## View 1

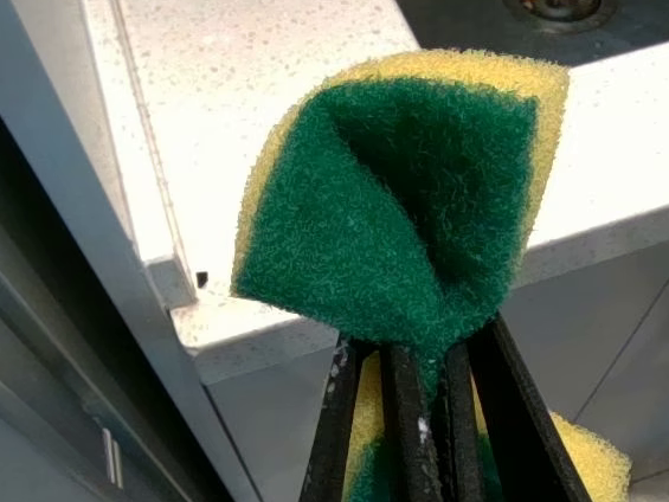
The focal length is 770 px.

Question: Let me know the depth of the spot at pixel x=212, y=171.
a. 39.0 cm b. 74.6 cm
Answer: a.

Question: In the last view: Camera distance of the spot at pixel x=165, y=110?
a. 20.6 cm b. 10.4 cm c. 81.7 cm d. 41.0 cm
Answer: d.

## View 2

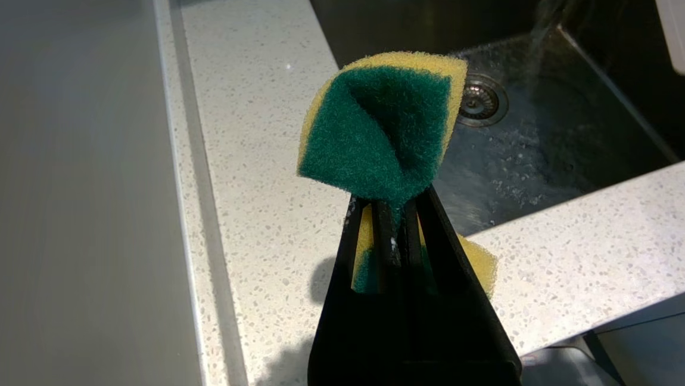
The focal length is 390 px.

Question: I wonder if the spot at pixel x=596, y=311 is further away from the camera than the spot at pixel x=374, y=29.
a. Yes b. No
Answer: b.

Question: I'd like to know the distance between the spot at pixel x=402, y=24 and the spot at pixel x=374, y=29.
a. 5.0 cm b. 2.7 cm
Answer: a.

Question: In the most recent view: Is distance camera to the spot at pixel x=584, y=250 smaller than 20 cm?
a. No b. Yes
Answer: a.

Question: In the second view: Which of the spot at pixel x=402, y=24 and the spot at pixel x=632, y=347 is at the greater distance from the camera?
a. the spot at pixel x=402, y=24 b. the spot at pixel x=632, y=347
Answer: b.

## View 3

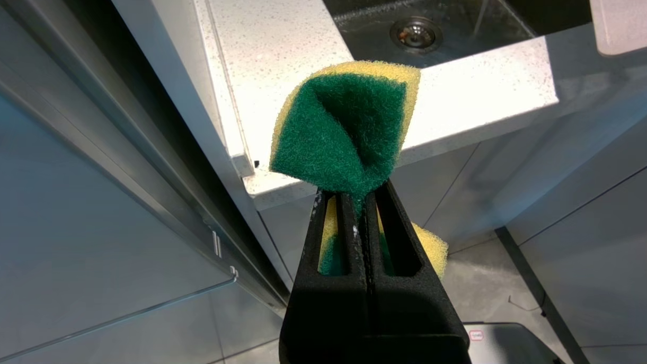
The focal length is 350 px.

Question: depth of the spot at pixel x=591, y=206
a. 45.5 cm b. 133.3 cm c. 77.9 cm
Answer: c.

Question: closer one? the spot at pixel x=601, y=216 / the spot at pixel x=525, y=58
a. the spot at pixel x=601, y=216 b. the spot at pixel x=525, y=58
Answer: b.

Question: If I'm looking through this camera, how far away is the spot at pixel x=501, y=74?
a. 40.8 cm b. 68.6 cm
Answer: a.

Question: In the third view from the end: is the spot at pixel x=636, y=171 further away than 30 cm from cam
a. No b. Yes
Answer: b.

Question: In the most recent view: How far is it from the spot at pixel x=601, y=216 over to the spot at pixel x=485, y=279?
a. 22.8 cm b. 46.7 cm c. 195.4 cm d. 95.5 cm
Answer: b.

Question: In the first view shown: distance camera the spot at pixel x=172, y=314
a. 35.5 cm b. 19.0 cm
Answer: a.

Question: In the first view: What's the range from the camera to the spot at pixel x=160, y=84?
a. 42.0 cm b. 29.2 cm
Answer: a.

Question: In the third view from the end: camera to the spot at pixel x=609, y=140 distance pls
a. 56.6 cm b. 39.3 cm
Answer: b.

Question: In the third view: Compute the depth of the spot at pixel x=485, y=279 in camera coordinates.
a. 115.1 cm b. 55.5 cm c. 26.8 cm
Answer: a.

